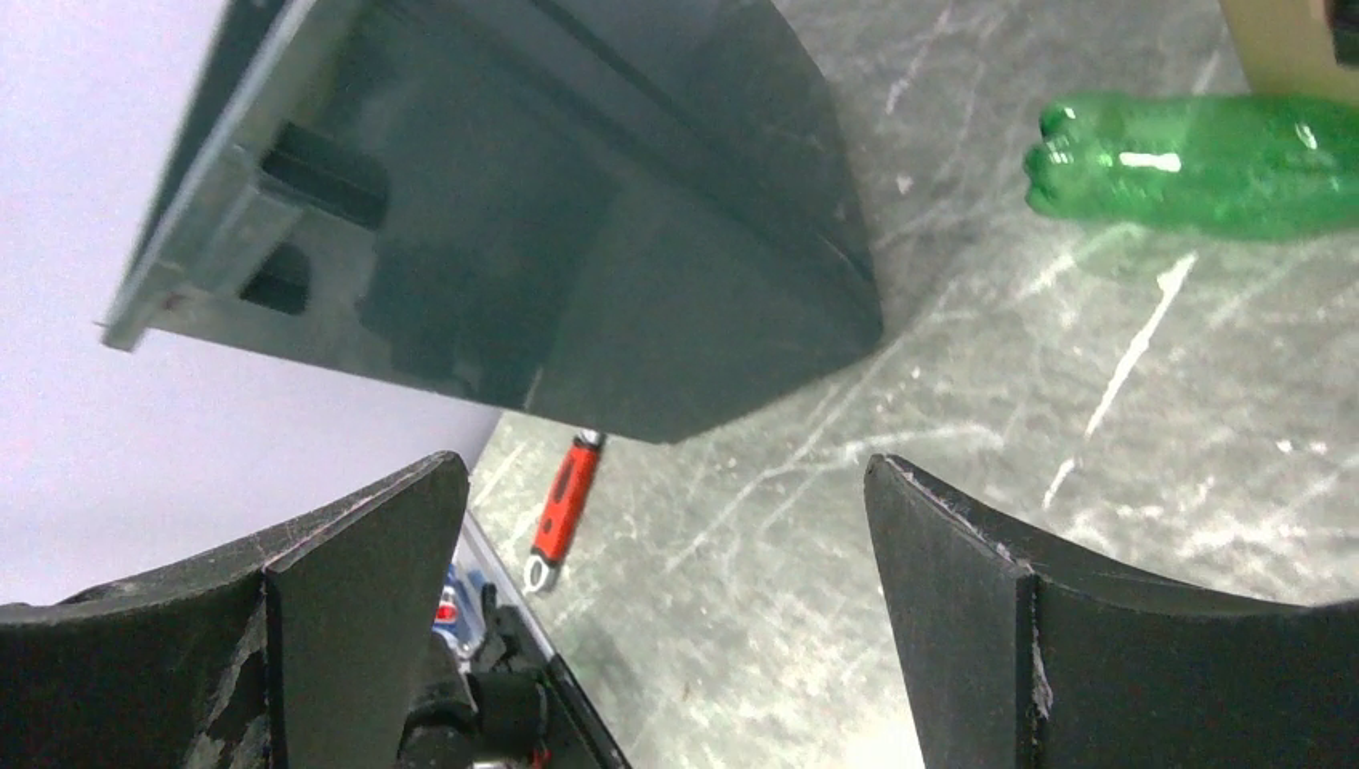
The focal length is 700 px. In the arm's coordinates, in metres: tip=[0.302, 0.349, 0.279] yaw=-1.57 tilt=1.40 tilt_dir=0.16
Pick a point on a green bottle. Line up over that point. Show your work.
Green bottle: pixel (1229, 167)
Going straight down, the gripper lands at: (1074, 611)
Error right in the image ≈ 0.116 m
Error up in the image ≈ 0.161 m
Image right, in the arm's axes = (cos(yaw), sin(yaw)) = (cos(-1.57), sin(-1.57)) = (0.001, -1.000)
Image up, in the arm's axes = (-sin(yaw), cos(yaw)) = (1.000, 0.001)
Move = error right * image right + error up * image up = 0.116 * (0.001, -1.000) + 0.161 * (1.000, 0.001) = (0.161, -0.116) m
Target = tip + move = (0.302, 0.349) + (0.161, -0.116) = (0.463, 0.233) m
Length of the move = sqrt(0.161^2 + (-0.116)^2) = 0.198 m
Lined up before the move (within 0.02 m)? 0.198 >= 0.02, so no
